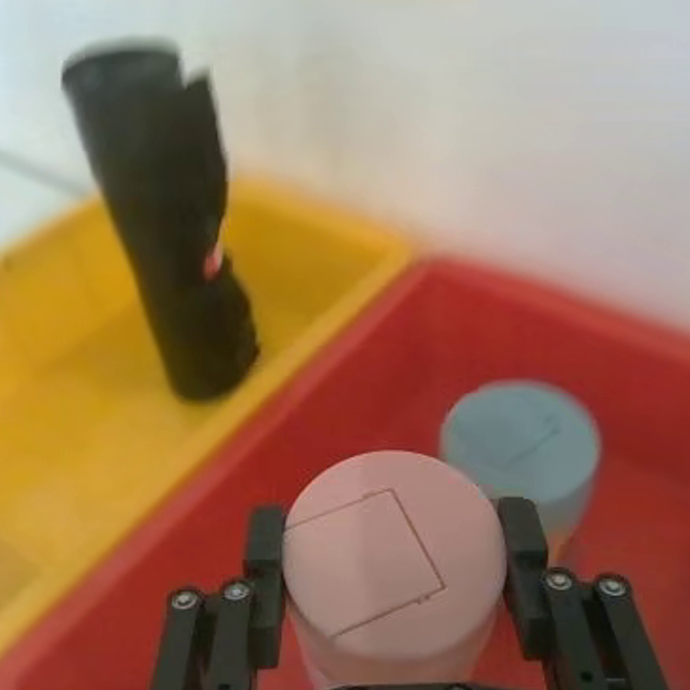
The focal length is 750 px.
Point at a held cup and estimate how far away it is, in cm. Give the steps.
Location: (386, 562)
Endpoints: (284, 572), (505, 561)
Size in the image = √((505 - 284)² + (572 - 561)²) = 221 px
Physical size ≈ 4.6 cm
Depth = focal length · physical size / size in the image = 750 · 4.6 / 221 = 15.6 cm
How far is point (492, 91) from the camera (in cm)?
29.8
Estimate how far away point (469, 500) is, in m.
0.165
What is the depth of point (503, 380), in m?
0.338
